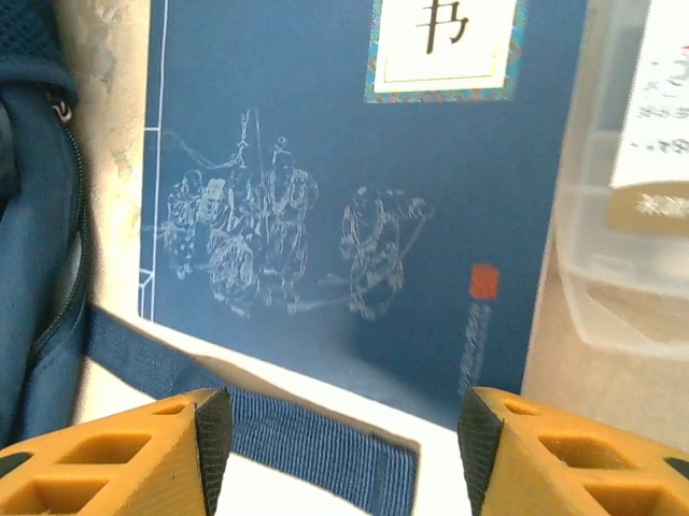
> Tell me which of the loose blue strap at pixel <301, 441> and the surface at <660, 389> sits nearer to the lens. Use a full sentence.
Measured from the camera, the closer of the loose blue strap at pixel <301, 441> and the surface at <660, 389> is the surface at <660, 389>.
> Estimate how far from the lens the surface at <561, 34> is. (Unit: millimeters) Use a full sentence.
The distance from the camera to the surface at <561, 34> is 83 mm.
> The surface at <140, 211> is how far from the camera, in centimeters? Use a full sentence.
From where the picture was taken, the surface at <140, 211> is about 16.2 cm away.
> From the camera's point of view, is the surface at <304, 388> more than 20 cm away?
nope
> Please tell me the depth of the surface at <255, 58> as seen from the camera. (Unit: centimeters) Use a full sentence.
The surface at <255, 58> has a depth from the camera of 11.9 cm.
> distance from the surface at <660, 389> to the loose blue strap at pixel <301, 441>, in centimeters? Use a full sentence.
A string stretched from the surface at <660, 389> to the loose blue strap at pixel <301, 441> would measure 9.5 cm.
